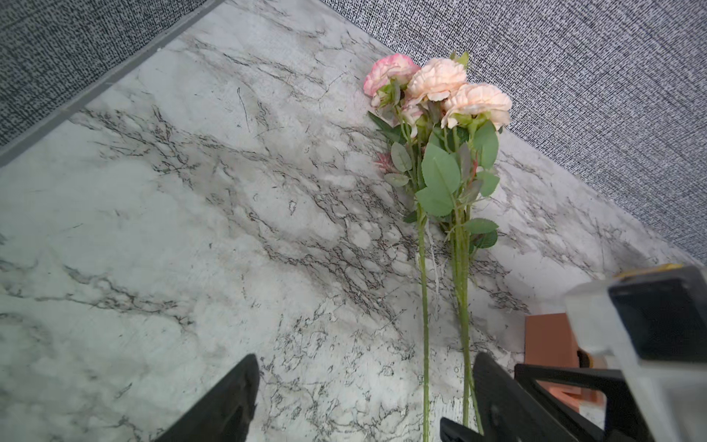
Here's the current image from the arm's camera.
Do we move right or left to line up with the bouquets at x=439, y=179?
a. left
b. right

b

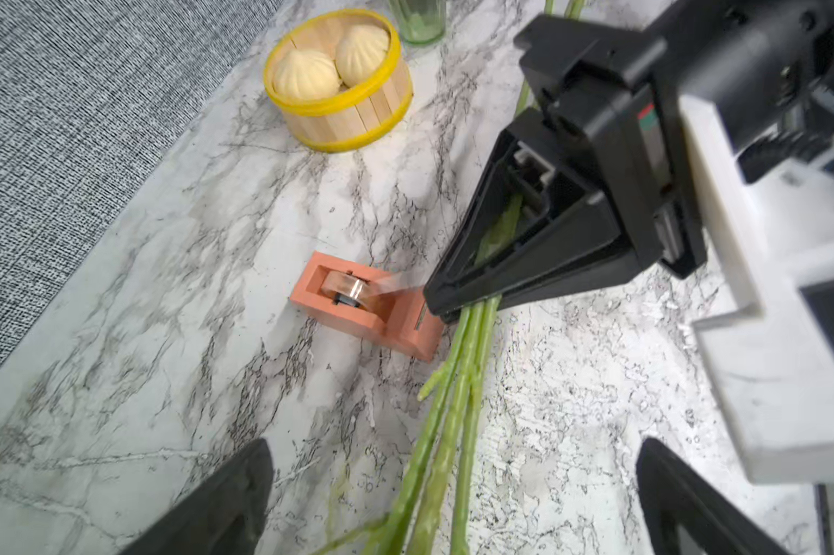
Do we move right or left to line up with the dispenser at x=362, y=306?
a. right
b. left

b

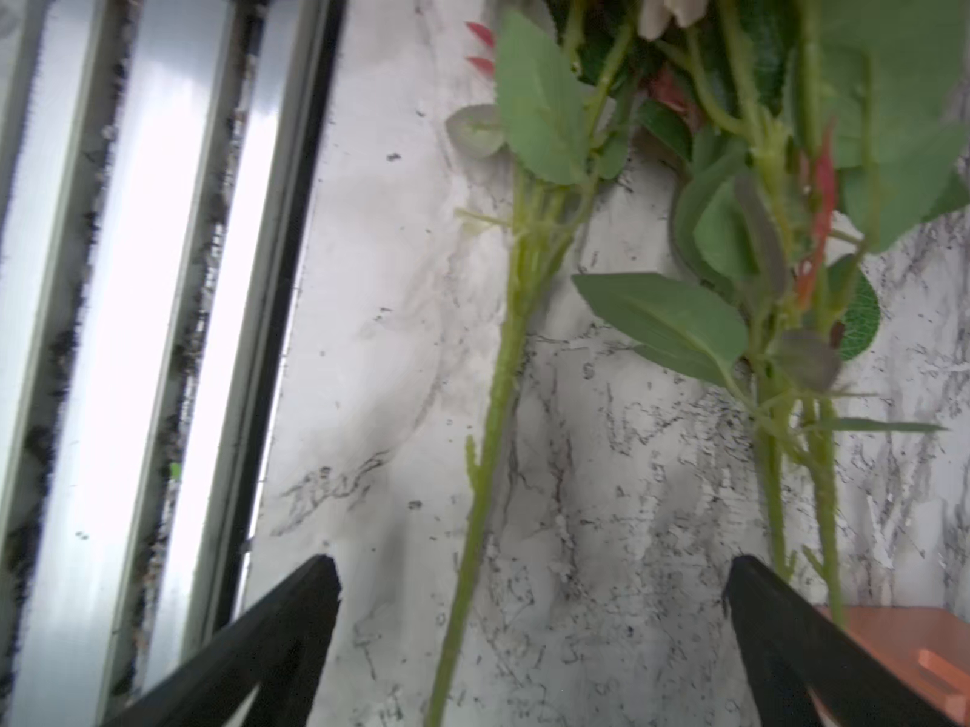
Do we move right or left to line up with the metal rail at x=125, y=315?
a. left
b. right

a

